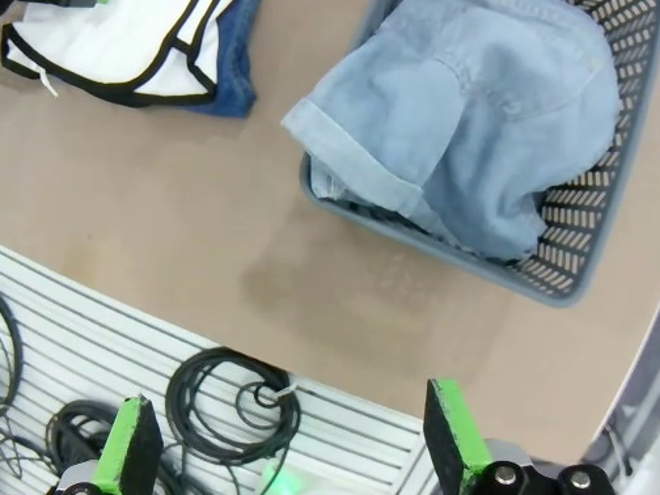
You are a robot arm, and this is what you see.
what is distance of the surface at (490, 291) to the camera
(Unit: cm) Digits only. 44.1
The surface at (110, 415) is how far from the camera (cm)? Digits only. 60.3
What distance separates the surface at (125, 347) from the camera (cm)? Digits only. 60.2
